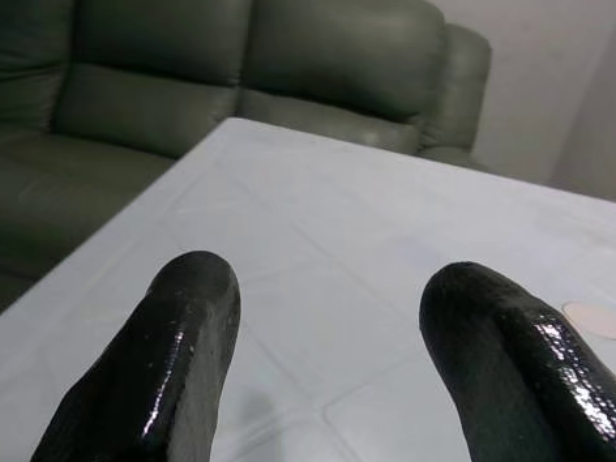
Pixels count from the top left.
foreground pick, pixel (565, 369) vs pixel (349, 347) = pixel (565, 369)
which nearer pixel (209, 364) vs pixel (439, 273) = pixel (209, 364)
Distance (pixel (118, 294), pixel (114, 346)) = 27 centimetres
distance camera to pixel (384, 239) = 49 centimetres
range to pixel (118, 294) = 32 centimetres
distance from camera to pixel (114, 346) = 7 centimetres
3D dist pixel (384, 239) to pixel (349, 347) = 18 centimetres
